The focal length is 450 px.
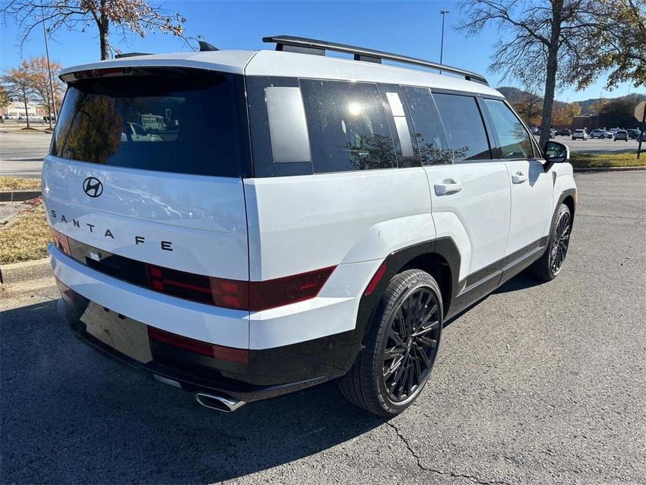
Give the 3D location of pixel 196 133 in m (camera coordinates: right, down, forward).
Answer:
(-0.56, -0.48, 1.98)

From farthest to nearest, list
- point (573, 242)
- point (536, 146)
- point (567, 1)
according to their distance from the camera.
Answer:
point (567, 1), point (573, 242), point (536, 146)

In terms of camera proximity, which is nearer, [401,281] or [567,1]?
[401,281]

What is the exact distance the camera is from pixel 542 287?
495 cm

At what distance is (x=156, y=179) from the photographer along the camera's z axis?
201cm

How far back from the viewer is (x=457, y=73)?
3.63m

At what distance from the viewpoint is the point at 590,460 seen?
2371 millimetres

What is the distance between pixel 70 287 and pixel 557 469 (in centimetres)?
281

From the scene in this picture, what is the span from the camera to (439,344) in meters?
3.00

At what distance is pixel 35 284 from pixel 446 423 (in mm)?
4234

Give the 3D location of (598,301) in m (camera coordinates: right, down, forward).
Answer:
(2.77, 0.59, 4.54)

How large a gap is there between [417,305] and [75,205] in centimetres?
200

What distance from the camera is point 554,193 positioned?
4535 mm

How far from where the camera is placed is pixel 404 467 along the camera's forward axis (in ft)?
7.61

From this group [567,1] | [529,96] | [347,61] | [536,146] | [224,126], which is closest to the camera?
[224,126]

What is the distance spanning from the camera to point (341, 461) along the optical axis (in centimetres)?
236

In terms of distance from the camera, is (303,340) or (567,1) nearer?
(303,340)

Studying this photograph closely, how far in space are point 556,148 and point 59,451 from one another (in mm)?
4758

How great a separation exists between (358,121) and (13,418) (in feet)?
8.59

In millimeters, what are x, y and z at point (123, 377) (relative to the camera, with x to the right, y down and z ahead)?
(-1364, 923, 3074)

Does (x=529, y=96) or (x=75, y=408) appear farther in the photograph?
(x=529, y=96)

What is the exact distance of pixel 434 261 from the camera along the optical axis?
292 centimetres

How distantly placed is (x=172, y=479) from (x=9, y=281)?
11.7ft
